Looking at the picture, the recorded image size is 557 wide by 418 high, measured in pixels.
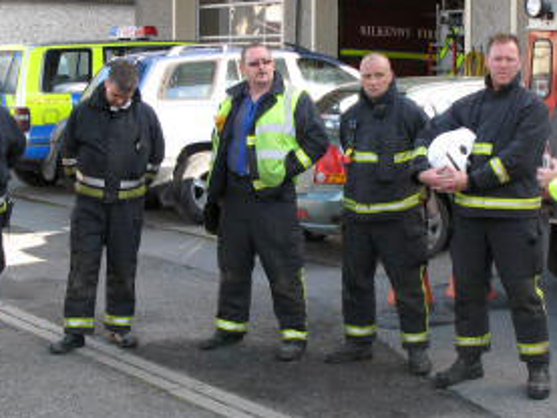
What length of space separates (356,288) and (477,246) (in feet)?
2.92

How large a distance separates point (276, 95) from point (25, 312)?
2719 mm

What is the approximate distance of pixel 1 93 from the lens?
49.0 ft

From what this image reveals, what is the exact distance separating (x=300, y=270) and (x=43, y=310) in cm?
235

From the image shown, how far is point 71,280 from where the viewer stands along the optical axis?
7683mm

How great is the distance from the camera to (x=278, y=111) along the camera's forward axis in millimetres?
7362

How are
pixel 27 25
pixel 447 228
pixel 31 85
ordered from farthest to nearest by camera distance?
1. pixel 27 25
2. pixel 31 85
3. pixel 447 228

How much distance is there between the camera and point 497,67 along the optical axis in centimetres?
667

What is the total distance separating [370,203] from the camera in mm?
7117

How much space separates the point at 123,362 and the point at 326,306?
6.85 feet

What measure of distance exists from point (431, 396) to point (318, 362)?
95 cm

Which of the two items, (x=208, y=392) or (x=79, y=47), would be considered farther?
(x=79, y=47)

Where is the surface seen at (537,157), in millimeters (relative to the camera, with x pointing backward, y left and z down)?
(-6592, -1402, -279)

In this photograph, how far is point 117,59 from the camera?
26.1 feet

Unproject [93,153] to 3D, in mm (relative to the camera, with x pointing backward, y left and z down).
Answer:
(-7604, 1160, -347)

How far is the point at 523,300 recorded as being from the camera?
6.63m

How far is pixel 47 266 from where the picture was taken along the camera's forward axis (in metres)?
10.7

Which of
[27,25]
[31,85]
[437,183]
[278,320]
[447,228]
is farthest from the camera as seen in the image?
[27,25]

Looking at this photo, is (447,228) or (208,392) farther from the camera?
(447,228)

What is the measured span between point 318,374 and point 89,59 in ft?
30.0

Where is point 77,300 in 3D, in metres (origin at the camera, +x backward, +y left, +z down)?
(-7.64, 1.26, 0.57)

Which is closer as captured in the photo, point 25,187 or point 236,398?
point 236,398

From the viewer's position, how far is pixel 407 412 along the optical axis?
638 centimetres
